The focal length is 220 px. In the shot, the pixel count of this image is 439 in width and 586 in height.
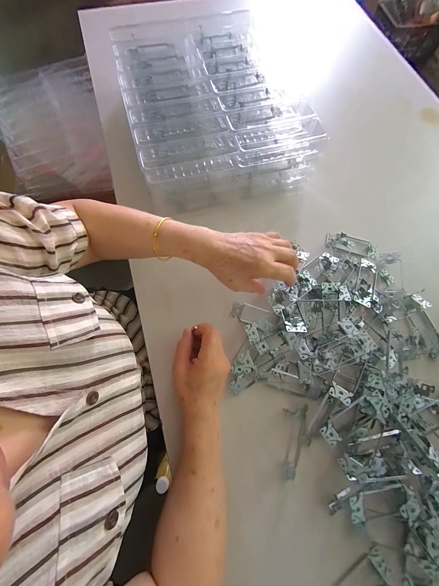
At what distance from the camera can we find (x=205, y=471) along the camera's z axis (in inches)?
11.34

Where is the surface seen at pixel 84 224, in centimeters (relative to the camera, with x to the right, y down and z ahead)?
(-19.6, -9.9, 31.6)

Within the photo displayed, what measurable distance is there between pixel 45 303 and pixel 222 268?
0.203 m

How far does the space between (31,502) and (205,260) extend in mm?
277

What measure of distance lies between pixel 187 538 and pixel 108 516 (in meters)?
0.127

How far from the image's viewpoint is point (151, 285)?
44.3cm

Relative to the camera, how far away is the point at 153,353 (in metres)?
0.415

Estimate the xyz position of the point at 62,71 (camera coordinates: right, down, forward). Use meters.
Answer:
(-0.535, -0.755, 0.745)

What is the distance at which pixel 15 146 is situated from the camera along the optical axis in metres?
0.644

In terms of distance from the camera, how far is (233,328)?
40.2 cm

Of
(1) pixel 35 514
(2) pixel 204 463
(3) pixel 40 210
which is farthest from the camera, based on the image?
(2) pixel 204 463

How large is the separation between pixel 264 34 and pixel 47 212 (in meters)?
0.987

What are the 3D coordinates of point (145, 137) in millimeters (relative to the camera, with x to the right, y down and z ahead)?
(-142, -299, 419)

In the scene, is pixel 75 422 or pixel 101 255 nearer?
pixel 75 422

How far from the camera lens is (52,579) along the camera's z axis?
15.8 cm

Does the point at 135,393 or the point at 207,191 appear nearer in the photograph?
the point at 135,393

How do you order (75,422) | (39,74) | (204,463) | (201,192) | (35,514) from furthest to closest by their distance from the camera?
(39,74) > (201,192) > (204,463) > (75,422) > (35,514)

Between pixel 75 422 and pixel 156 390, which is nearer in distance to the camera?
pixel 75 422

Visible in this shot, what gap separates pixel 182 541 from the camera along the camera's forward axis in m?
0.261

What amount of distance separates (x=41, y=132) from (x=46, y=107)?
4.49 inches

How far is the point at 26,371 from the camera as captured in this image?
187 millimetres

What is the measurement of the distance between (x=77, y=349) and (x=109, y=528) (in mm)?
165

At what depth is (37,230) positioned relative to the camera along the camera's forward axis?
0.241 metres
